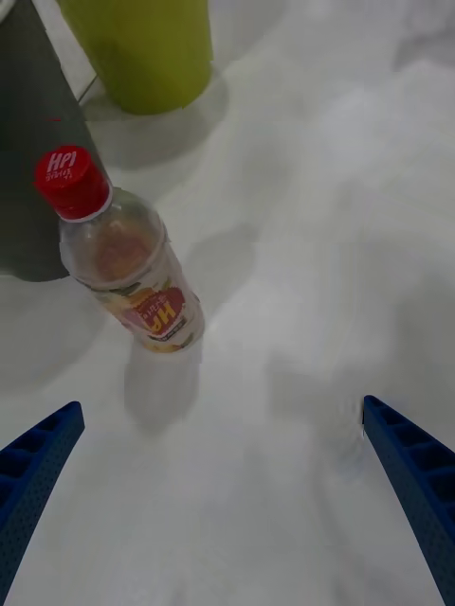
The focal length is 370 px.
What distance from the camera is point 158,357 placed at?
36.2 cm

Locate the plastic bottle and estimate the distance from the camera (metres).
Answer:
(122,257), 0.219 metres

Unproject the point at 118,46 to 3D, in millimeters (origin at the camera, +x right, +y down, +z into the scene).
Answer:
(-122, -291, 415)

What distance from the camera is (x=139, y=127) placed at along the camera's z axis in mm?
496

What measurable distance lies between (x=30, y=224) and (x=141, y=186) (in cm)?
16.1

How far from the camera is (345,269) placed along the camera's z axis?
1.232ft

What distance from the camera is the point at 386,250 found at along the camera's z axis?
1.243ft

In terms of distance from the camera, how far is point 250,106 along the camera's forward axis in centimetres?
48.6

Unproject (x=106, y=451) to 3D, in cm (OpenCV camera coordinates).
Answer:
(-10.7, 13.1, 33.2)

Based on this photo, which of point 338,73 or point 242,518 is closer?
point 242,518

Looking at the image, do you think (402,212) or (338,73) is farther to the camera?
(338,73)

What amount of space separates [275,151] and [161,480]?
378mm

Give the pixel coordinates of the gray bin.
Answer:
(29, 188)

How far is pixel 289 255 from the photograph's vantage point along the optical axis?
39.0 cm

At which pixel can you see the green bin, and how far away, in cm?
(147,52), 42.5 cm

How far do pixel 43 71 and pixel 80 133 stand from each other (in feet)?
0.226

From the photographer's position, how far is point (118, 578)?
292 mm

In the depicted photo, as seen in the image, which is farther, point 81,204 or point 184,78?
point 184,78

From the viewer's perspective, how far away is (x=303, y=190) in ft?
1.381

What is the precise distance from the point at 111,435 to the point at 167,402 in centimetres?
5.8
